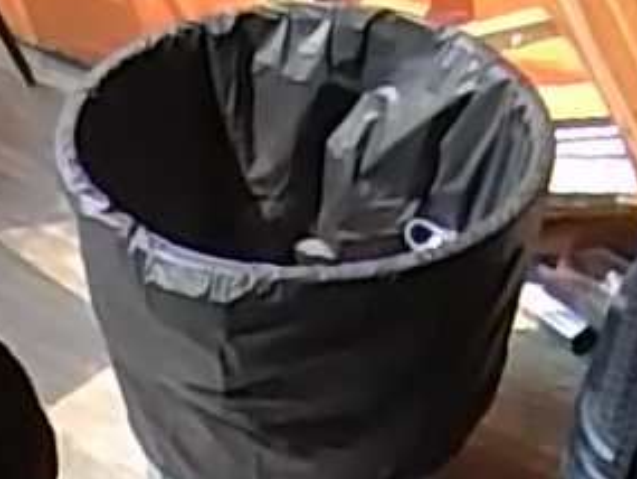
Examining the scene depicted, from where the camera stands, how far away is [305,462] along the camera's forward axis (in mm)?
1611

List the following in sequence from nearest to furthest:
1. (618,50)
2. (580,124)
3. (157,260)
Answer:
(618,50) → (157,260) → (580,124)

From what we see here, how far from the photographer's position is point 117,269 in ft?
4.794

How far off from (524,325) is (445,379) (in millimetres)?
684

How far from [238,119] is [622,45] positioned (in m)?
0.707

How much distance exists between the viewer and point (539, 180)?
1.567m

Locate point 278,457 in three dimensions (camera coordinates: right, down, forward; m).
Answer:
(-0.045, 0.243, 1.598)

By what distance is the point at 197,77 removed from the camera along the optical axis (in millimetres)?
1733

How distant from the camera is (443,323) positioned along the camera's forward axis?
1.507 metres

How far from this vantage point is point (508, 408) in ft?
7.131

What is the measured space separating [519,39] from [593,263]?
0.389 metres

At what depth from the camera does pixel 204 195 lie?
180.5 centimetres

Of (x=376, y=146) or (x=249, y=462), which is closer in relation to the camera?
(x=249, y=462)

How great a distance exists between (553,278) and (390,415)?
700mm

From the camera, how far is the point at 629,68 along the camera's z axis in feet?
3.666

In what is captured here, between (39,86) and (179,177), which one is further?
(39,86)

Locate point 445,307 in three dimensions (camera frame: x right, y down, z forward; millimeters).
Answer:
(129, 70, 1489)

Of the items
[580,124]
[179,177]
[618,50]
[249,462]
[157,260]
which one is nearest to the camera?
[618,50]

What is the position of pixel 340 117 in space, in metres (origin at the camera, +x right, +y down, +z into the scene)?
(0.027, -0.150, 1.783)

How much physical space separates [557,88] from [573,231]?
0.855ft

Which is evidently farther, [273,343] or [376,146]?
[376,146]

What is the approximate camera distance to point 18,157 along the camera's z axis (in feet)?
7.785

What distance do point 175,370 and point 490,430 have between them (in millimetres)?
706
